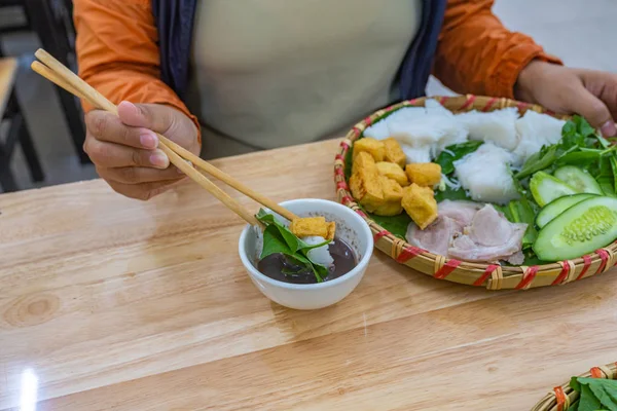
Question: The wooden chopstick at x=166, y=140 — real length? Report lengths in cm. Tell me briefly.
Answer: Looks like 23.0 cm.

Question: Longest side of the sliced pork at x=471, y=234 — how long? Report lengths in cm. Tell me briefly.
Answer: About 9.1 cm.

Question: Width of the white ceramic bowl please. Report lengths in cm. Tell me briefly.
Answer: Probably around 9.3 cm.

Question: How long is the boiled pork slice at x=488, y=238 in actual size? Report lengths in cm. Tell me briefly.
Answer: I'd guess 6.3 cm.

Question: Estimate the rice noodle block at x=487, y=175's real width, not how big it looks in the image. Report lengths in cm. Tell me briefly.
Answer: Maybe 4.9 cm.

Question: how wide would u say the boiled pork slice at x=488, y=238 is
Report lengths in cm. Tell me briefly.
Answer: 4.4 cm, roughly.

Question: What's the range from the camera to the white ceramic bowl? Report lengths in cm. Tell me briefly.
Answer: Roughly 57.6 cm from the viewpoint.

